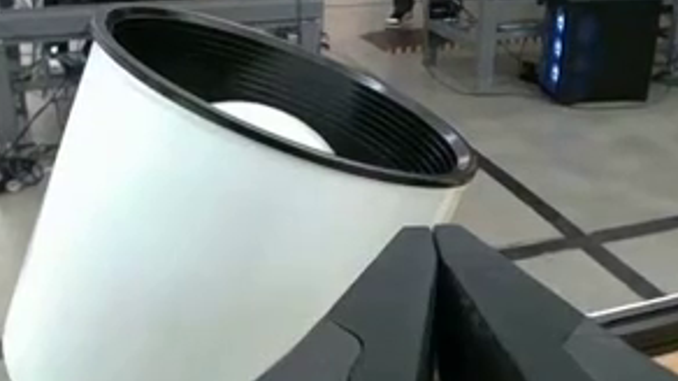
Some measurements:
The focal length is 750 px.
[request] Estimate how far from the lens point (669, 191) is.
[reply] Roughly 2.608m.
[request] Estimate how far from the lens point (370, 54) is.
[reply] Roughly 4.165m.
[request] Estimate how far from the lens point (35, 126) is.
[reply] Roughly 3.014m.
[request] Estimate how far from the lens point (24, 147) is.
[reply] Roughly 2.866m.
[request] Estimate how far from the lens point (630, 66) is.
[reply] Roughly 3.390m.
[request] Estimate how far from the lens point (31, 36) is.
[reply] Roughly 2.757m.
